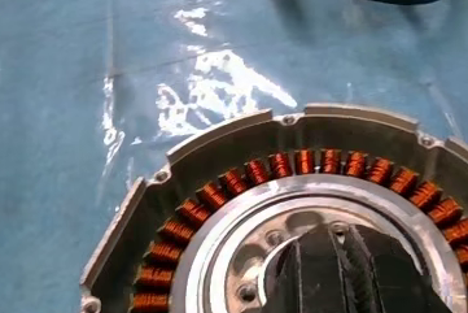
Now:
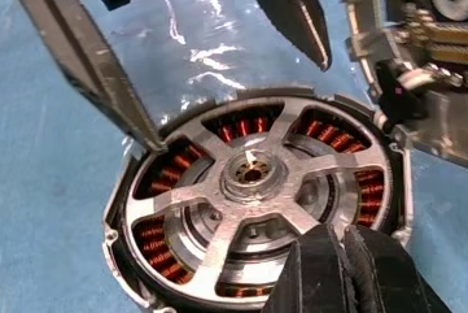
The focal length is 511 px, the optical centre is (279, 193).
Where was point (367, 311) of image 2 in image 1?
on the gripper
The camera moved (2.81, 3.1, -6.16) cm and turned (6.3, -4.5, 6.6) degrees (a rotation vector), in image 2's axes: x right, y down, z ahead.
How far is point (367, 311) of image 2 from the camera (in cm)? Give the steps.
Match in image 1: it moves with the camera, so can't triangulate
Depth by eye ~ 7.1 cm
